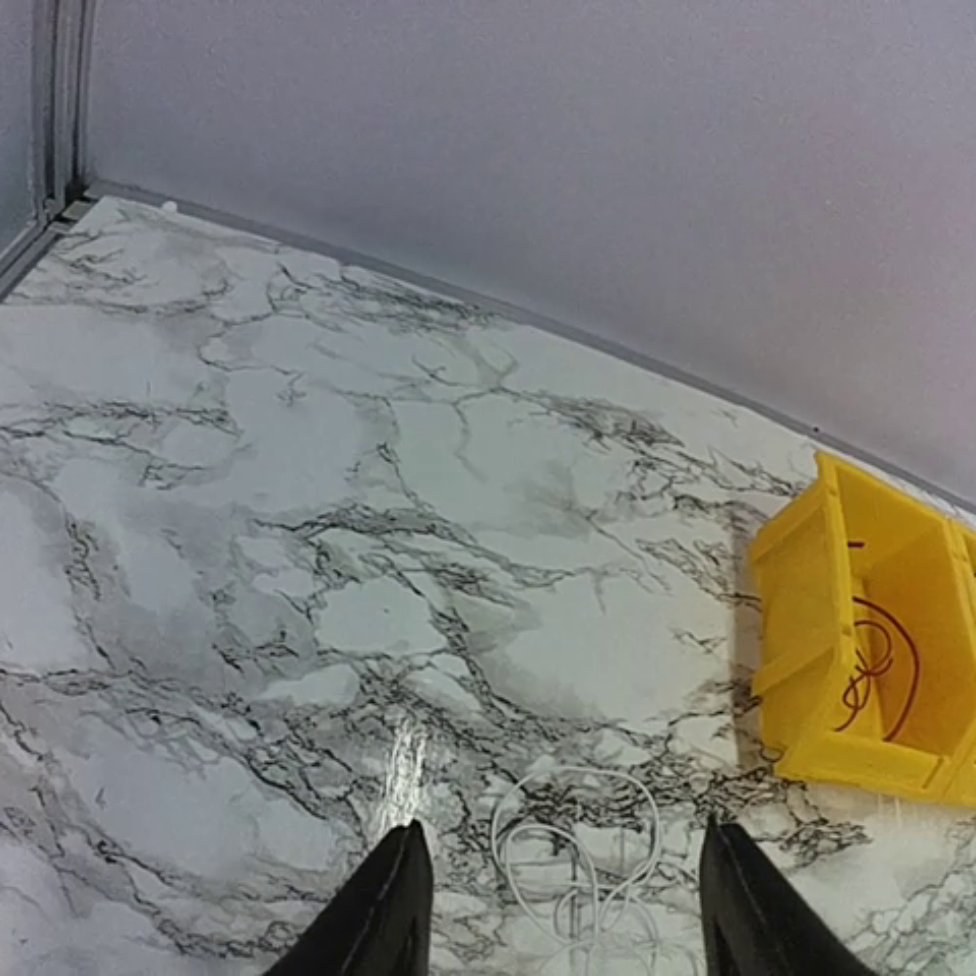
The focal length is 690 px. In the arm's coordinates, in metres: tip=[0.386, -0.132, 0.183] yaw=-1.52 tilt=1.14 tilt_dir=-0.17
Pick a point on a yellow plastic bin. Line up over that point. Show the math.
Yellow plastic bin: at (887, 712)
Where the gripper would land: (369, 910)
Offset right in the picture ≈ 0.294 m
Offset up in the picture ≈ 0.112 m
Picture right, in the arm's axes = (cos(yaw), sin(yaw)) = (cos(-1.52), sin(-1.52)) = (0.051, -0.999)
Picture up, in the arm's axes = (-sin(yaw), cos(yaw)) = (0.999, 0.051)
Move = offset right · picture right + offset up · picture up = 0.294 · (0.051, -0.999) + 0.112 · (0.999, 0.051) = (0.127, -0.288) m
New position = tip + move = (0.386, -0.132) + (0.127, -0.288) = (0.513, -0.420) m
Distance to move = √(0.127² + (-0.288)²) = 0.315 m
Lined up already (within 0.02 m)? 0.315 ≥ 0.02, so no
